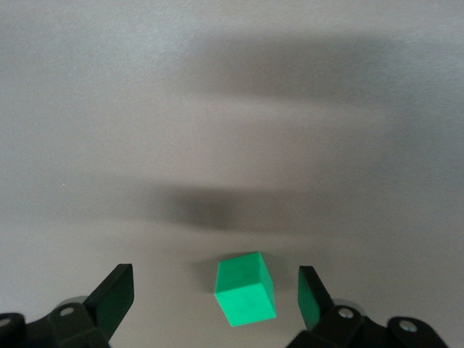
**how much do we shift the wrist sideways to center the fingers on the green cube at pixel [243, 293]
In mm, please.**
About 17 mm to the right.

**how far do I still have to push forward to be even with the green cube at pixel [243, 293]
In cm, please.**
About 2.2 cm along the axis.

